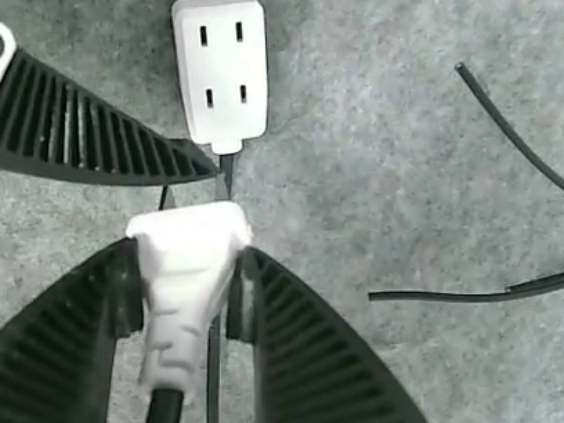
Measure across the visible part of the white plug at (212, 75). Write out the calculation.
True size ≈ 2.9 cm
Opposite edges: (180, 79), (265, 69)
Size in pixels = √((265 − 180)² + (79 − 69)²) = 86 px
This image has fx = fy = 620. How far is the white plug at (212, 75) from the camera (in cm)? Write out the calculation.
Distance = focal length × true size / size in pixels = 620 × 2.9 / 86 = 20.9 cm
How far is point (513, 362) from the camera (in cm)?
29.5
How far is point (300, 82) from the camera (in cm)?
23.4
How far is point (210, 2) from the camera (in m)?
0.207
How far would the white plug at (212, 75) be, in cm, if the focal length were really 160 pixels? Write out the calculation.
Distance = focal length × true size / size in pixels = 160 × 2.9 / 86 = 5.4 cm
